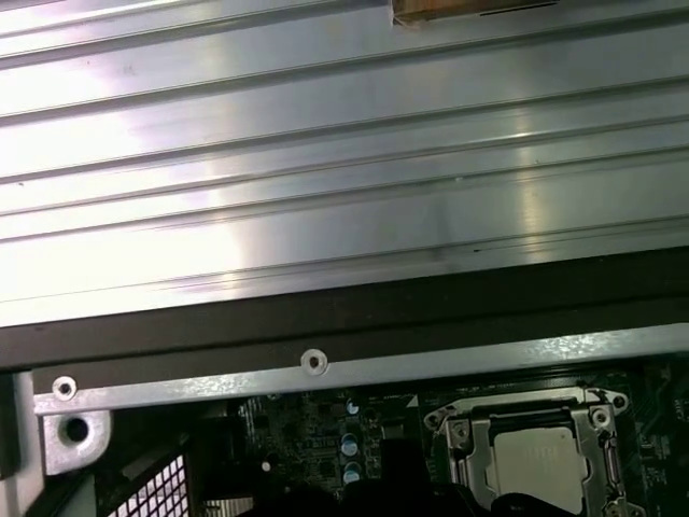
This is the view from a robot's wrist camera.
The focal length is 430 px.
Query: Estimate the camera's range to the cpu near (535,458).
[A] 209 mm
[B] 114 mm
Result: A
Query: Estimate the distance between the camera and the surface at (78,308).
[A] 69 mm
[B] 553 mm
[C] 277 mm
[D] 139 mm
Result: C
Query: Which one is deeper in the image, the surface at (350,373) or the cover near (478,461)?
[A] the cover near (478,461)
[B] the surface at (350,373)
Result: A
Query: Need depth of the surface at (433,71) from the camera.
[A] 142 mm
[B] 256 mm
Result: B
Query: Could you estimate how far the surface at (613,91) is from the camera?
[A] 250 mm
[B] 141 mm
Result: A
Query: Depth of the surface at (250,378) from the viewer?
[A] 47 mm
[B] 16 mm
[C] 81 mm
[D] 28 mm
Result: C
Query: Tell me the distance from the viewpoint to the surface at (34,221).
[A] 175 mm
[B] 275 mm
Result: B
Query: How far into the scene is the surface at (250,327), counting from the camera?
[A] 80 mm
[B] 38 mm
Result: A
